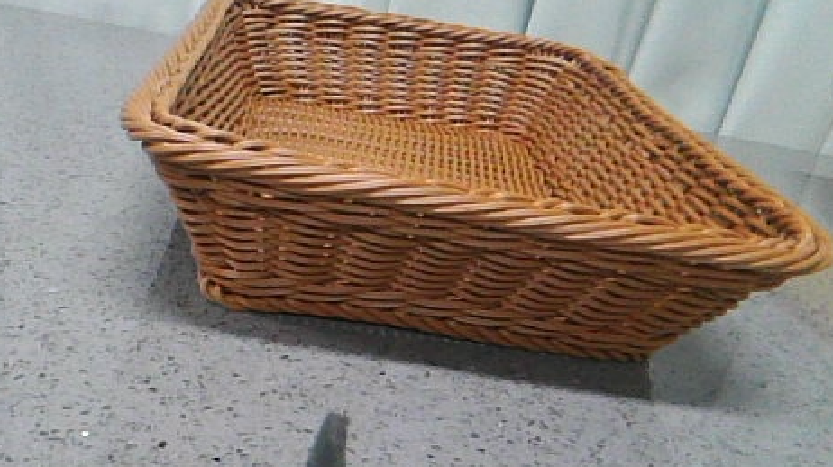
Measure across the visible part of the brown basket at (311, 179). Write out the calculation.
True size ≈ 23.1 cm
Opposite edges: (130, 133), (829, 236)
Apparent size = √((829 - 130)² + (236 - 133)²) = 707 px
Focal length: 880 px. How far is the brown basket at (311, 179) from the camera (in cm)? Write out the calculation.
Distance = focal length × true size / apparent size = 880 × 23.1 / 707 = 28.8 cm
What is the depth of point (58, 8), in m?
0.721
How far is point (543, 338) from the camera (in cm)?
32.4
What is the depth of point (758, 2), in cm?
73.0
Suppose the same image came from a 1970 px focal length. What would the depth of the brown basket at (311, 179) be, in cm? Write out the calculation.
Distance = focal length × true size / apparent size = 1970 × 23.1 / 707 = 64.4 cm
